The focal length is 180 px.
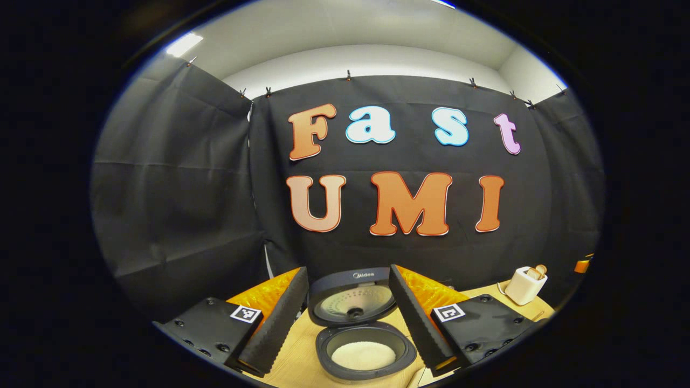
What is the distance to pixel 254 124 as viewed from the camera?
0.91m

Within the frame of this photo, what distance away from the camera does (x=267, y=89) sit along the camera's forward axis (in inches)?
35.35

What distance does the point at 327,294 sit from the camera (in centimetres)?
26.8

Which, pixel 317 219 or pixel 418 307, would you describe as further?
pixel 317 219

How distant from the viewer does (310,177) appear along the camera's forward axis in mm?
831

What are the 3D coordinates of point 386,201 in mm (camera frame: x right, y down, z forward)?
(181, 30, 739)

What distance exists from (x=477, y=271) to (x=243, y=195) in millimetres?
1354

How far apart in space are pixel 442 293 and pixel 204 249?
2.646ft

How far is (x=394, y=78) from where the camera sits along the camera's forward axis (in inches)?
28.25

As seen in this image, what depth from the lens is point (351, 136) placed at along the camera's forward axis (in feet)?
2.55

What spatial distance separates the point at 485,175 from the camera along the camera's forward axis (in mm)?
619

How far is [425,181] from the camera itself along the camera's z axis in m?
0.70

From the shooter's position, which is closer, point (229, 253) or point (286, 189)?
point (229, 253)

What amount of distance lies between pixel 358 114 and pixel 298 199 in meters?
0.57

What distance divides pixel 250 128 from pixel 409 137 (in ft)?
3.09

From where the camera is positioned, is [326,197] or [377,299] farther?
[326,197]

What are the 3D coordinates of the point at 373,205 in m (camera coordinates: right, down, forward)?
(0.126, 0.049, 0.756)

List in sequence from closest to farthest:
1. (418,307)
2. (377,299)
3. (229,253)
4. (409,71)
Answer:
(418,307) < (377,299) < (229,253) < (409,71)

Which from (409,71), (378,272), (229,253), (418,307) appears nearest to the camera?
(418,307)

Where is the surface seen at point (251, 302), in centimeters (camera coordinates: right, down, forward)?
(-6.1, 7.9, 8.0)

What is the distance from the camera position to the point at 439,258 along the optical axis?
0.69m

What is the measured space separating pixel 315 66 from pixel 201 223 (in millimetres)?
1220

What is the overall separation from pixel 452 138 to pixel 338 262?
0.90 m
